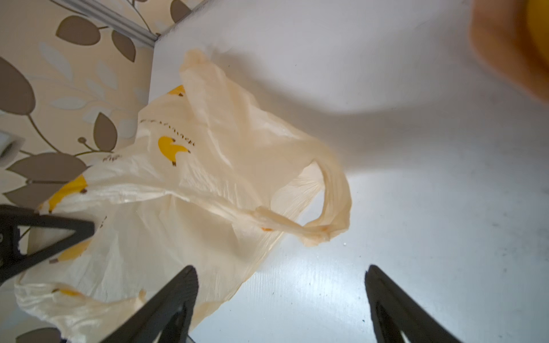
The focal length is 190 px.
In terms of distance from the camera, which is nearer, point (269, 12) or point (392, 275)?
point (392, 275)

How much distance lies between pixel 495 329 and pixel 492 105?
0.570 ft

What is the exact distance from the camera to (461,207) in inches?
6.76

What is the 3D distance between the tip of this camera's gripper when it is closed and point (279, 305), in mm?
225

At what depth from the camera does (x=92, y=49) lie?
575 mm

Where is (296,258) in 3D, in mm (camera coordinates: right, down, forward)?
(21, 118, 265)

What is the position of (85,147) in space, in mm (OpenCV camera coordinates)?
(-590, -56, 577)

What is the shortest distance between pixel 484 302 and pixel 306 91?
274 millimetres

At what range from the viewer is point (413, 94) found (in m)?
0.200

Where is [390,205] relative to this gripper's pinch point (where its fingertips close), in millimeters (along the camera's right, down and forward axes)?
(117, -12, 110)

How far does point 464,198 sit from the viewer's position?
0.171 m

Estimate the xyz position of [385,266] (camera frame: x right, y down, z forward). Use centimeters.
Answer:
(11.0, 9.8, 20.2)

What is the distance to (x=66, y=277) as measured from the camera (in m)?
0.215

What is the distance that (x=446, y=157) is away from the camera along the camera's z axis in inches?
7.11

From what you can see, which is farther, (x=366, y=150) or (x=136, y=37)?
(x=136, y=37)

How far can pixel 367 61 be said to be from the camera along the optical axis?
0.759ft

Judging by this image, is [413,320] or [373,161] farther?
[373,161]

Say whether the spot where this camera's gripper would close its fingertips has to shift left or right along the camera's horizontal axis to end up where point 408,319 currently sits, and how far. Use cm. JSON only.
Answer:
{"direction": "right", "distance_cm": 4.1}

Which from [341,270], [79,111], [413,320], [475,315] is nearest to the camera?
[413,320]

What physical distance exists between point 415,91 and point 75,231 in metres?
0.405

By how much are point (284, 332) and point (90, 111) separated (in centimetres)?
76.0

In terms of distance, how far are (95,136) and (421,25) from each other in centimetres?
82.5

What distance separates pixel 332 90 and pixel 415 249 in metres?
0.193

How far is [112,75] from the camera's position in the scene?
61.6 cm

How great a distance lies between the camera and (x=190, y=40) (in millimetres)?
504

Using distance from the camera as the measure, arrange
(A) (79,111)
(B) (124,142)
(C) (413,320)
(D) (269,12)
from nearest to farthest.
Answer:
(C) (413,320) → (D) (269,12) → (A) (79,111) → (B) (124,142)

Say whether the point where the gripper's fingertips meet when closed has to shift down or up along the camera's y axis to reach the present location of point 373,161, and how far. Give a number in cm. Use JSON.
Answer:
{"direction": "up", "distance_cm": 5.7}
